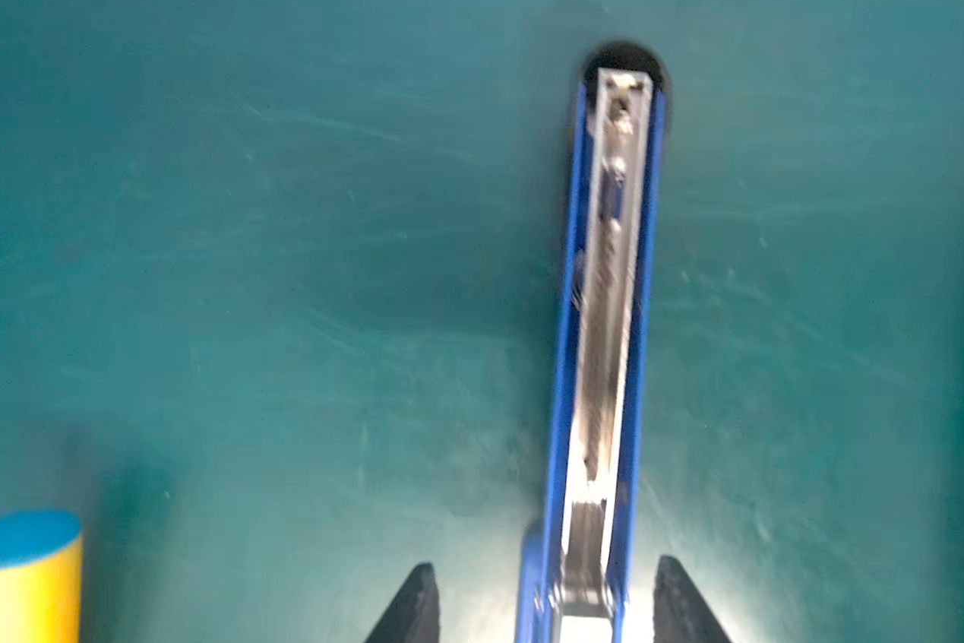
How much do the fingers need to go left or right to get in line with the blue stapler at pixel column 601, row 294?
Right 0.7 in.
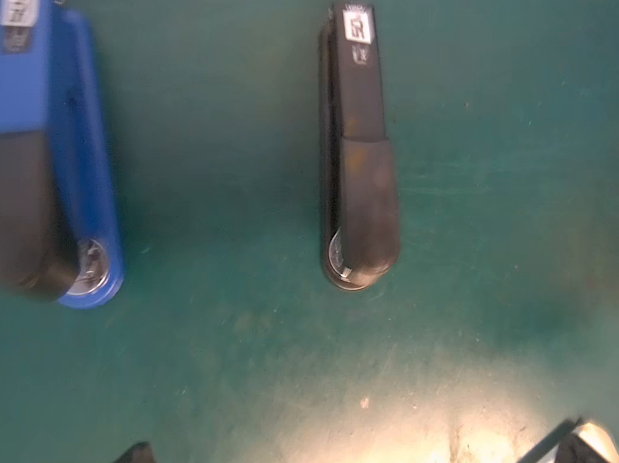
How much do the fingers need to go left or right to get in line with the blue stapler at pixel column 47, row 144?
Left 5.1 in.
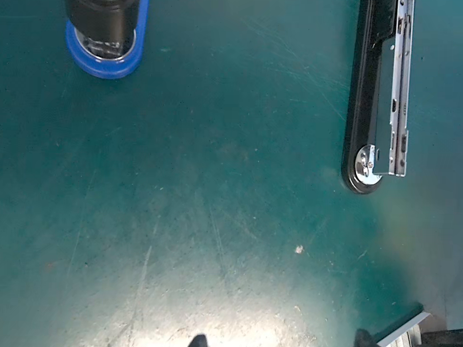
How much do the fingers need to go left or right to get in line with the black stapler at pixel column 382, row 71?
Right 3.2 in.
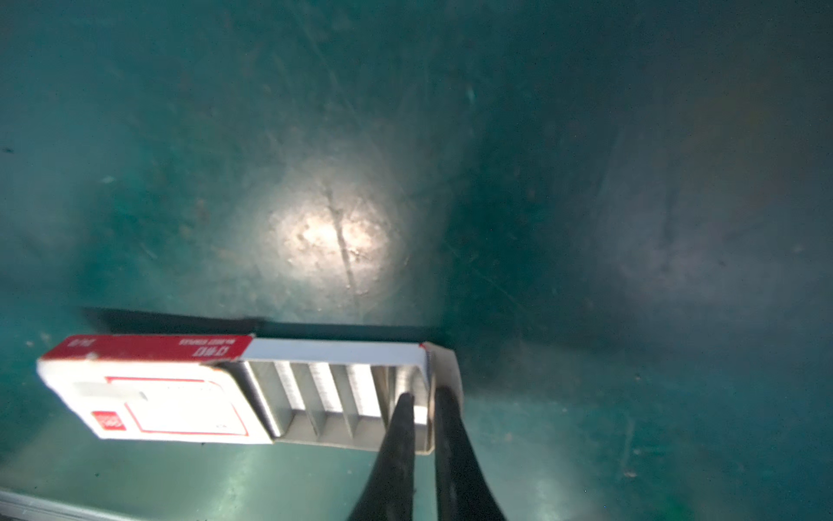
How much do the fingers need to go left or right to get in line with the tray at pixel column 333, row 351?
Left 1.0 in.
